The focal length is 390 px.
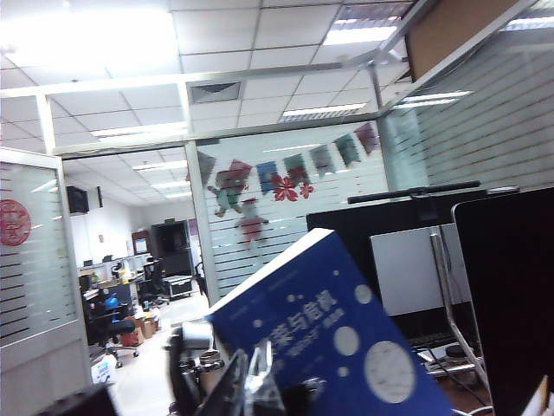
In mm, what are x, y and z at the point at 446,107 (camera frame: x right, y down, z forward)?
(1072, -645, 2583)

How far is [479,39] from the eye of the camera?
7.437 ft

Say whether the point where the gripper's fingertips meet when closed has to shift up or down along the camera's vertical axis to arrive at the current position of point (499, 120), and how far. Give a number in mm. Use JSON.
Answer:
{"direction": "up", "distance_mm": 522}

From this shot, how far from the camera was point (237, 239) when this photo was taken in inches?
109.70

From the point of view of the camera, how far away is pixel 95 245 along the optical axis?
470.4cm

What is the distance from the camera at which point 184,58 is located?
3.046m

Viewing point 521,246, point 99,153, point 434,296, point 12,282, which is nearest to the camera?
point 521,246

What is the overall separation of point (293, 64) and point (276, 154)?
1.112m

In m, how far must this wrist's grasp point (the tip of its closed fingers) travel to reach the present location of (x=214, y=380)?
1.030

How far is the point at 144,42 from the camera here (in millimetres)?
2740

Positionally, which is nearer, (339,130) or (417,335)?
(417,335)

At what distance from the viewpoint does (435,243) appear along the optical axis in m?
1.078

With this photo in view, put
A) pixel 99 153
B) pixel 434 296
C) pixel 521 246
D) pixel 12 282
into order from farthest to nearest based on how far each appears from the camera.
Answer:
pixel 99 153 → pixel 12 282 → pixel 434 296 → pixel 521 246

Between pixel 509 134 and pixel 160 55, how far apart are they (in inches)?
94.31

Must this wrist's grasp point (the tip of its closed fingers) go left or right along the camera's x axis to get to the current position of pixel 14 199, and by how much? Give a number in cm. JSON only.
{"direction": "left", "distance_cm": 147.0}

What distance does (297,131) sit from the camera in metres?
2.964

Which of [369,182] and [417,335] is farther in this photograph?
[369,182]

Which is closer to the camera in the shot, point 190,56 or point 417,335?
point 417,335

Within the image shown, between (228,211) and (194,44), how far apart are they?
125.8cm

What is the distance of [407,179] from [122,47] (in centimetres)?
223.9

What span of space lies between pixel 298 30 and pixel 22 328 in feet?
8.803

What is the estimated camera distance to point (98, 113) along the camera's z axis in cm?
364.2

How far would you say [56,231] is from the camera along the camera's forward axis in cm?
245.6

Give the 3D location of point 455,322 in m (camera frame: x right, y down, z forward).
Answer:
(0.482, 0.322, 1.098)

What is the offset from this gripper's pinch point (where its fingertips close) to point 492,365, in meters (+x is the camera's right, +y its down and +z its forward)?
(0.325, 0.200, 0.497)

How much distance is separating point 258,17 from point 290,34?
1.281 ft

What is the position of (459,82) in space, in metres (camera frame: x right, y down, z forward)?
(1.109, -0.776, 2.478)
